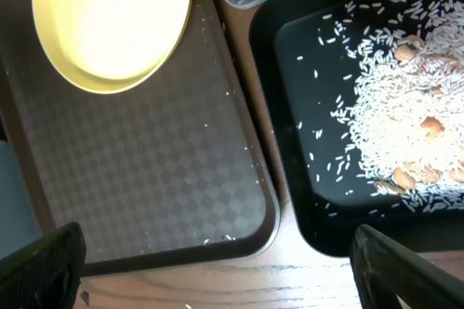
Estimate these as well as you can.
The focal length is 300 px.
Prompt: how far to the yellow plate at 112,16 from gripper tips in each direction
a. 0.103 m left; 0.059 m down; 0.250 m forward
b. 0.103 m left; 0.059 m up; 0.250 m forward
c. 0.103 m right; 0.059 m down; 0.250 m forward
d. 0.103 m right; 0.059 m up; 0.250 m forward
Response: b. 0.103 m left; 0.059 m up; 0.250 m forward

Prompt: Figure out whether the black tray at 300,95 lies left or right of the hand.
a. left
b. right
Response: b. right

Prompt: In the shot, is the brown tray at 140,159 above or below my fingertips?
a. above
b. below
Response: a. above

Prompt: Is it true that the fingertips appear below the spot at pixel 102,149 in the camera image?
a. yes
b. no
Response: a. yes

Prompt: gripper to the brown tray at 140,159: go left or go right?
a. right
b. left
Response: b. left

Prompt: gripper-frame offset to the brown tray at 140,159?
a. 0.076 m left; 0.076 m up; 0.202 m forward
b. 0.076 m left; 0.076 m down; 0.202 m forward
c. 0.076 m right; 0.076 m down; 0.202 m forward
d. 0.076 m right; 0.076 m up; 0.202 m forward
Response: b. 0.076 m left; 0.076 m down; 0.202 m forward

